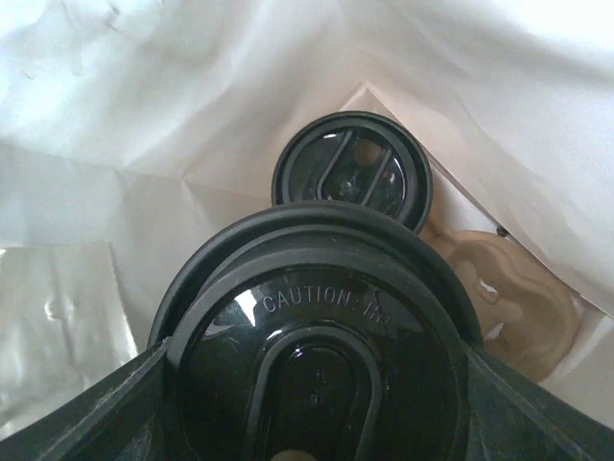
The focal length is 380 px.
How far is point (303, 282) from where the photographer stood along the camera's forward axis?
81mm

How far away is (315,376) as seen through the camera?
8.3 cm

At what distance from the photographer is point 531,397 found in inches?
2.47

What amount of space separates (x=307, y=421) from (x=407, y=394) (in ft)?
0.075

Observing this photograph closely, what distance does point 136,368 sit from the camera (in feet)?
0.245

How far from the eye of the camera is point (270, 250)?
8.3cm

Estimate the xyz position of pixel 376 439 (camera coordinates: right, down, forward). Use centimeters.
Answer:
(1.6, 4.5, 8.1)

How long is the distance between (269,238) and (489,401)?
0.183 feet

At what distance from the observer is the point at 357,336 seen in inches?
3.17

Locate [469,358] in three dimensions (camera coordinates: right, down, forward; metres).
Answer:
(0.035, 0.027, 0.078)

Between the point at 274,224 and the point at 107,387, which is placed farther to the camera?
the point at 274,224

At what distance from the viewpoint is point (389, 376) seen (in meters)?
0.081

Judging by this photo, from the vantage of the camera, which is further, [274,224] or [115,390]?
[274,224]

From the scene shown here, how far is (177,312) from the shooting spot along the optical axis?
3.74 inches

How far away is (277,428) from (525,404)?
50mm

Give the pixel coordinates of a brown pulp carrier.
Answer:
(518,306)

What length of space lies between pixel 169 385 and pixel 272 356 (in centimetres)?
2.1

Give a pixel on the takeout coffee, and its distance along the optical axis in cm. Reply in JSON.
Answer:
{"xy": [316, 317], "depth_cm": 8.1}
